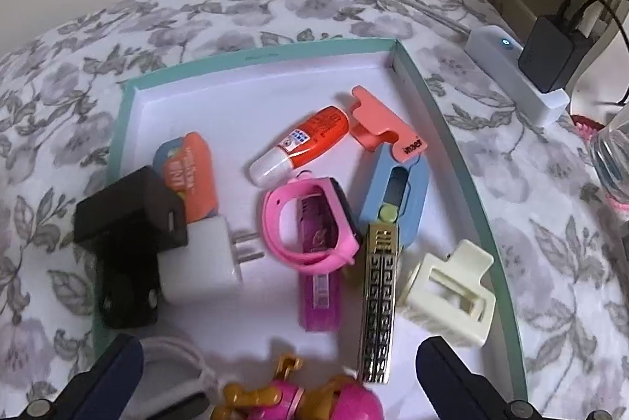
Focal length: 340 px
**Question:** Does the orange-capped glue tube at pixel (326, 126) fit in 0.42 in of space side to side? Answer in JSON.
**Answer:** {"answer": false}

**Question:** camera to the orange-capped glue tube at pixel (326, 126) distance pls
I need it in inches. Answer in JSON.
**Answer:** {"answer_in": 8.3}

